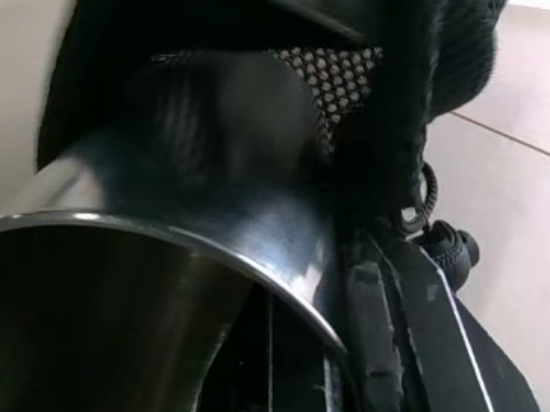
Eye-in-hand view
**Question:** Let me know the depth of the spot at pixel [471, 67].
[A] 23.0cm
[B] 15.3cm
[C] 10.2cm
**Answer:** C

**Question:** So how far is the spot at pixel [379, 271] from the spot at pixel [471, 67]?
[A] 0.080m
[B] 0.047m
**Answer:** B

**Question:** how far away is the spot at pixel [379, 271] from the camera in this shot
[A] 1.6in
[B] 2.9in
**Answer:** B

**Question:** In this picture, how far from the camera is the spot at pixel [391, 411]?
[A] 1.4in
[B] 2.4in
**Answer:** B

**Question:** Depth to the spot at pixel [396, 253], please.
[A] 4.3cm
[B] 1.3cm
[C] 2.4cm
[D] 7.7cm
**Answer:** D

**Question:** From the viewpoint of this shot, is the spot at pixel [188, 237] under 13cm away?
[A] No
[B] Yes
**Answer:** B

